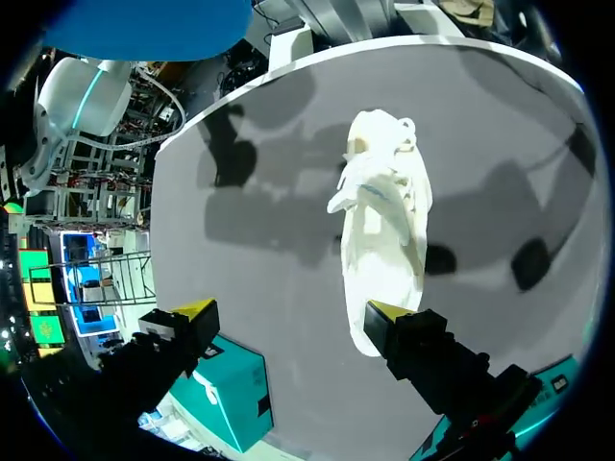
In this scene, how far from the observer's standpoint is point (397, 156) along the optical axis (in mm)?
191

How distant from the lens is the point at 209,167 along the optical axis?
1.496 ft

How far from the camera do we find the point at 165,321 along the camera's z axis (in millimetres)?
60

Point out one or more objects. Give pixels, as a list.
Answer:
- shoe [384, 240]

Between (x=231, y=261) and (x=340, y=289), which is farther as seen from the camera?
(x=231, y=261)

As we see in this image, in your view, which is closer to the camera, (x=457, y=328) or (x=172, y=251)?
(x=457, y=328)

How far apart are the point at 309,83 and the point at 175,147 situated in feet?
1.76

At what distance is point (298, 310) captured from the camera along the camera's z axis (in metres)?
0.33

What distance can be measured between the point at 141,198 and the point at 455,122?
9.572ft

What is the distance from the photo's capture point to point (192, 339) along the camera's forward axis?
0.229 feet

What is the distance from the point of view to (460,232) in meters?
0.21

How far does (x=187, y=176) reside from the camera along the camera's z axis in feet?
1.69

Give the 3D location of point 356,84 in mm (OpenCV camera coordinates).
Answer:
(96, -250, 274)

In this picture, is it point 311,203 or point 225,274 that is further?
point 225,274

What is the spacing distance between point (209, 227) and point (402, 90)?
482mm

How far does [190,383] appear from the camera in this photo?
49.4 cm

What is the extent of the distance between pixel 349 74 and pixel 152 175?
2.64m

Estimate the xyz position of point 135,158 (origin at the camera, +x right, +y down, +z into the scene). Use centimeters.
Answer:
(-212.8, -91.1, 184.2)
